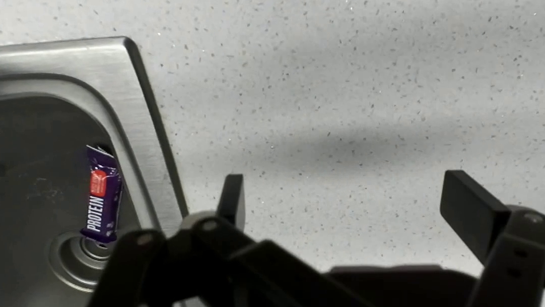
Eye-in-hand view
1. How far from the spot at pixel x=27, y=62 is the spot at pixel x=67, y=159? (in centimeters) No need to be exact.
22 centimeters
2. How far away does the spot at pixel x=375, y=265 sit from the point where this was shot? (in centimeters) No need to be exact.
35 centimeters
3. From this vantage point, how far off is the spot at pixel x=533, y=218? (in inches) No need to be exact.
4 inches
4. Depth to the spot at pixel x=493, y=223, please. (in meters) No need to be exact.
0.12 meters
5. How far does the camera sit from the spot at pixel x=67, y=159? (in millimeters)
467 millimeters
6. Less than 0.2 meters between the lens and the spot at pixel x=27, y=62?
No
